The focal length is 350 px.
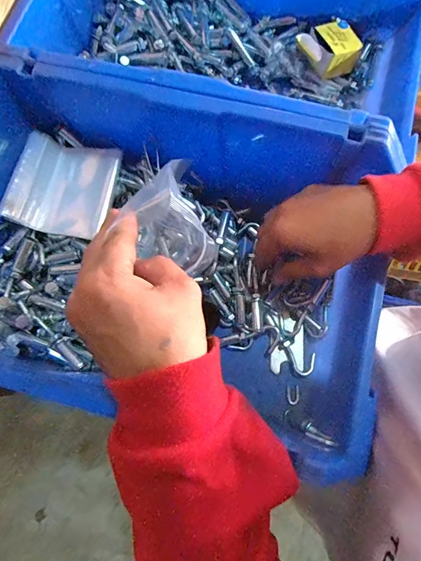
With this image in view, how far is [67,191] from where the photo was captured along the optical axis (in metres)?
0.42

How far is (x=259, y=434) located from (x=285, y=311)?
204mm

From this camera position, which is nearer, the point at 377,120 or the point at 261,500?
the point at 261,500

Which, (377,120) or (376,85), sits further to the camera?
(376,85)

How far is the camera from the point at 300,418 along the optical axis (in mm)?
372

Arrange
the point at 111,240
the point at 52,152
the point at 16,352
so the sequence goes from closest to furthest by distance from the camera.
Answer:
the point at 111,240 < the point at 16,352 < the point at 52,152

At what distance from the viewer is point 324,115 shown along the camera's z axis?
31.1 cm

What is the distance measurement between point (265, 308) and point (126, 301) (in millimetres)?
239

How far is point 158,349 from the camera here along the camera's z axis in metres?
0.20

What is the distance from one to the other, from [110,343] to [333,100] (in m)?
0.47

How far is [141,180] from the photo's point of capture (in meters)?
0.42

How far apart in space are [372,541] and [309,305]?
0.23 meters

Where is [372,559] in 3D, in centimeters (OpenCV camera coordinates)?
(12.3, 21.2, 25.3)

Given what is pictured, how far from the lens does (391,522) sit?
252mm

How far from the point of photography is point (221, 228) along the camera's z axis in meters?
0.42

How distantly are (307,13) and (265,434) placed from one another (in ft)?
1.85

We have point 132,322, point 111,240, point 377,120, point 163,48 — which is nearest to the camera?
point 132,322

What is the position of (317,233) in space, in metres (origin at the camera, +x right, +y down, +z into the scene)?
(0.097, -0.042, 0.309)

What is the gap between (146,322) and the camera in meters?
0.21

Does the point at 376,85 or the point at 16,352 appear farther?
the point at 376,85

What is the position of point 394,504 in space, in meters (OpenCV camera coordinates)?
(0.142, 0.173, 0.256)

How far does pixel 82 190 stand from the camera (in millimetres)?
418

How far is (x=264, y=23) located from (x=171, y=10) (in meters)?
0.13
